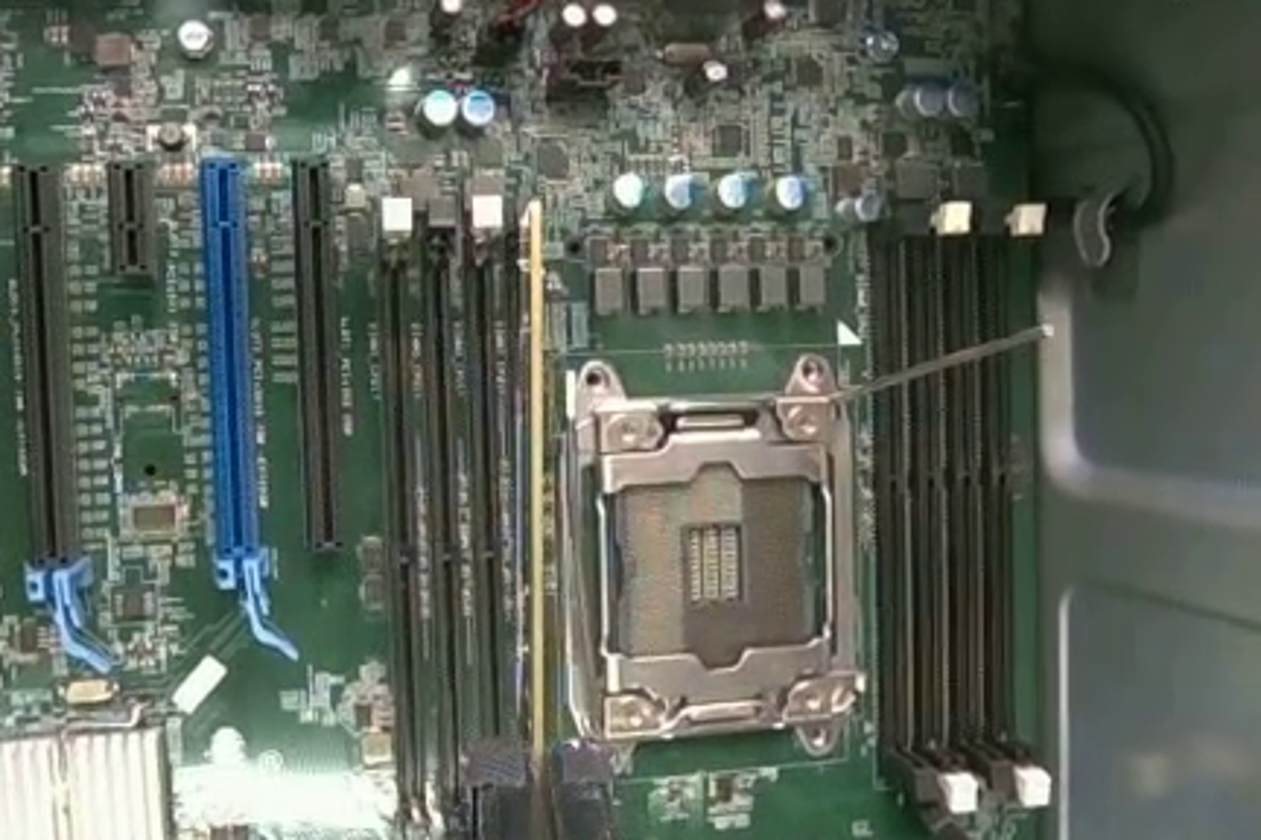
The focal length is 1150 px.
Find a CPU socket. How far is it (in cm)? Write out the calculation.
Pixel: (704, 508)
Opposite edges: (705, 397), (714, 733)
Size in the image = √((714 − 705)² + (733 − 397)²) = 336 px
Real size ≈ 8.3 cm
Depth = focal length × real size ÷ size in the image = 1150 × 8.3 ÷ 336 = 28.4 cm
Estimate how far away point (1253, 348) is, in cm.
24.0
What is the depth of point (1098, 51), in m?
0.275
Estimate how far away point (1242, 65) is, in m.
0.237
